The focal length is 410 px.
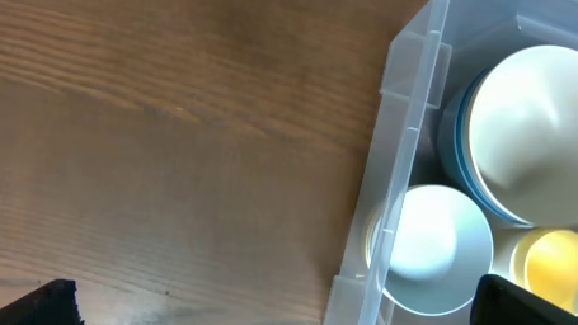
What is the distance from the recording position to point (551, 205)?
40.8 cm

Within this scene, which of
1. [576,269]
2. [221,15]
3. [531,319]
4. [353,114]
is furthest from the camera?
[353,114]

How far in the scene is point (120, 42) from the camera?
408 mm

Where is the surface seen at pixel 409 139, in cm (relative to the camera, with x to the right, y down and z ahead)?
(9.3, -1.8, 32.5)

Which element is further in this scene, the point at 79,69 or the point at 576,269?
the point at 79,69

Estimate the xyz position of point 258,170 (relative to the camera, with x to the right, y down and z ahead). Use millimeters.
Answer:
(-33, 9, 436)

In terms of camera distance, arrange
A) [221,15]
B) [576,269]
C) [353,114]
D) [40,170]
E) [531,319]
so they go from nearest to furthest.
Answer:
[531,319] < [576,269] < [40,170] < [221,15] < [353,114]

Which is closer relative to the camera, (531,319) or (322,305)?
(531,319)

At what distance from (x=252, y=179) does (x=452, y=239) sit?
21.8 cm

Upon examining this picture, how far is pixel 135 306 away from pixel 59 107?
21.2cm

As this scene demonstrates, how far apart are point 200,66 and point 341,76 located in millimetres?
155

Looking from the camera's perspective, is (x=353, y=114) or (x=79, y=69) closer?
(x=79, y=69)

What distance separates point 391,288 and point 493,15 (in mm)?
282

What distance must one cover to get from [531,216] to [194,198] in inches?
12.76

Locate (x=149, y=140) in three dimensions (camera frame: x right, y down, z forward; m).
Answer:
(-0.142, -0.023, 0.412)

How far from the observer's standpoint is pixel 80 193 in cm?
39.5

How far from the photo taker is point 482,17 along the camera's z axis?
16.10 inches

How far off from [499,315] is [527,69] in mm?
383

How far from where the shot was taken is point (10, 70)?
38.3cm

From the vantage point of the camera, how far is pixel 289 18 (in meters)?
0.45

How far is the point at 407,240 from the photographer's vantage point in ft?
1.44

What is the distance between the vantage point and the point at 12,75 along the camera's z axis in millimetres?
383

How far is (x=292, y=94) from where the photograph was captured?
1.469ft
